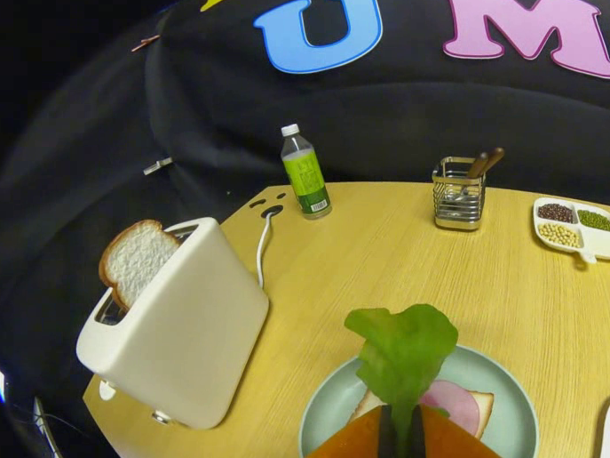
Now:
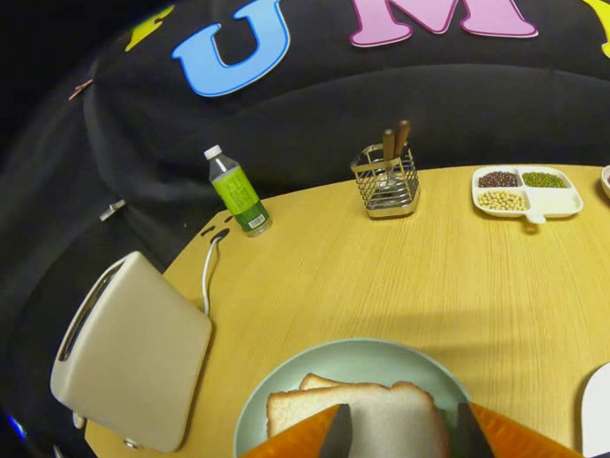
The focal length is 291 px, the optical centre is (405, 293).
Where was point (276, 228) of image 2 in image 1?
[336, 215]
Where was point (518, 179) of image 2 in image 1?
[574, 215]
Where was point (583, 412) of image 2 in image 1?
[605, 424]
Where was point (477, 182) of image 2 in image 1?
[537, 211]
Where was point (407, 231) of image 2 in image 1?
[472, 246]
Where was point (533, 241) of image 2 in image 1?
[581, 277]
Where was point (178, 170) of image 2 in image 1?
[236, 138]
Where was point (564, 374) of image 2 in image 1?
[594, 392]
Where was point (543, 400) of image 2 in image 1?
[576, 411]
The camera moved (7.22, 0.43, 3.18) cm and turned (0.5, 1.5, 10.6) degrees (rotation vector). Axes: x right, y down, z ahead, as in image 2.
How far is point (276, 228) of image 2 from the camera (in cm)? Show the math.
Same point in image 1: (336, 215)
Lens distortion: too large to triangulate
Estimated depth ~ 52.7 cm
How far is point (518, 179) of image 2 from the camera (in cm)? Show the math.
Same point in image 1: (574, 215)
Lens distortion: too large to triangulate
Estimated depth ~ 42.6 cm
